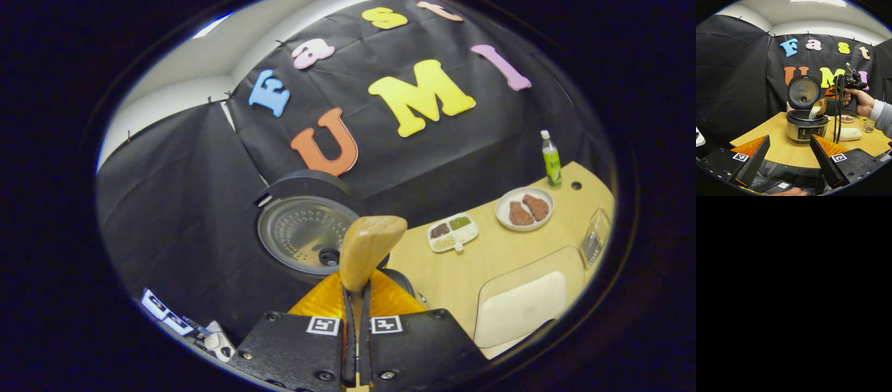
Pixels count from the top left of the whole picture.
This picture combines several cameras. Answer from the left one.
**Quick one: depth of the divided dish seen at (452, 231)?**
504 millimetres.

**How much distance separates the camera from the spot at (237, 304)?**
595 millimetres.

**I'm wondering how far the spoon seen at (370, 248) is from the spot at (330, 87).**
763 millimetres.

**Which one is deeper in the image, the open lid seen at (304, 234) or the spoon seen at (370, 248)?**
The open lid.

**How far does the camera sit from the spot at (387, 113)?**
576 millimetres.

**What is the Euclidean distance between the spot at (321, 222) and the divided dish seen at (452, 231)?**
480 millimetres.

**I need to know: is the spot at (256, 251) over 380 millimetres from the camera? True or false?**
True.

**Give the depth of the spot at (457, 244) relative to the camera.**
436 millimetres.

